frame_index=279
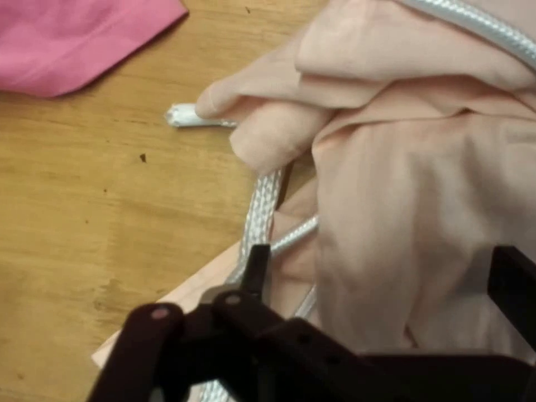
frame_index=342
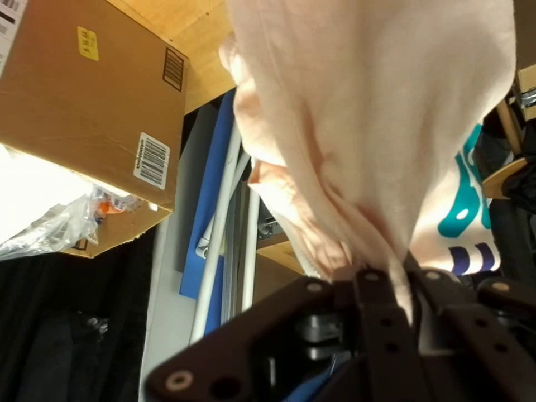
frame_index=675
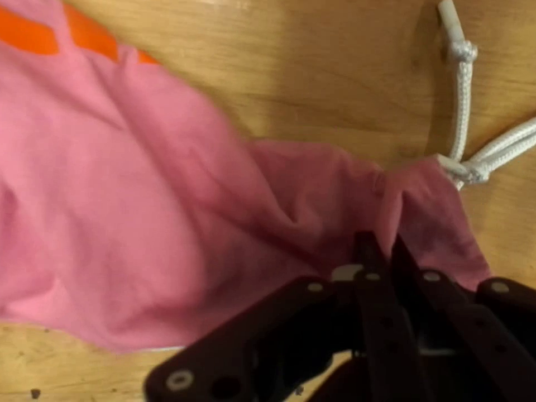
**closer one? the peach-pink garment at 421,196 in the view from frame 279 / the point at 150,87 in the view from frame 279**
peach-pink garment at 421,196 in the view from frame 279

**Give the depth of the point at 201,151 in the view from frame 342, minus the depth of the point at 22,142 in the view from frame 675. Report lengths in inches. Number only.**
61.1

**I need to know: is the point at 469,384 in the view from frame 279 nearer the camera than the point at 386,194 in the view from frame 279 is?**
Yep

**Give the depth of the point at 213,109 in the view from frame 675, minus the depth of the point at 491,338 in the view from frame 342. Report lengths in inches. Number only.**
3.7

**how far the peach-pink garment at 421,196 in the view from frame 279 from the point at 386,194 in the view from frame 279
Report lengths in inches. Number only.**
0.5

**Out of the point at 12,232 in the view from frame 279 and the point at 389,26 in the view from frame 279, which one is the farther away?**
point at 12,232 in the view from frame 279

